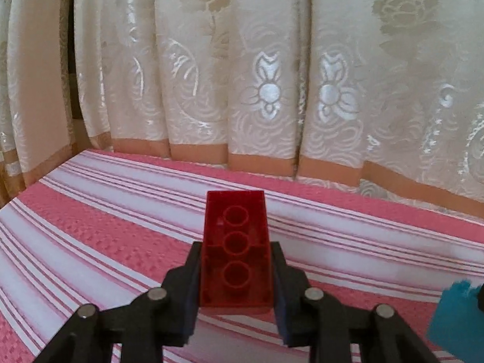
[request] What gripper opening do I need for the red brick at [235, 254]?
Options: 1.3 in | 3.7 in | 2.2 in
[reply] 1.3 in
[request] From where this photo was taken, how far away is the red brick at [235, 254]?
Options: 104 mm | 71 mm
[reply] 104 mm
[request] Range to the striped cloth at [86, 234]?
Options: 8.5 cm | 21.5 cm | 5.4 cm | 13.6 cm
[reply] 21.5 cm
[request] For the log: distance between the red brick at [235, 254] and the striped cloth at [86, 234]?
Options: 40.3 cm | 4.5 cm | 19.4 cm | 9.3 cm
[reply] 19.4 cm
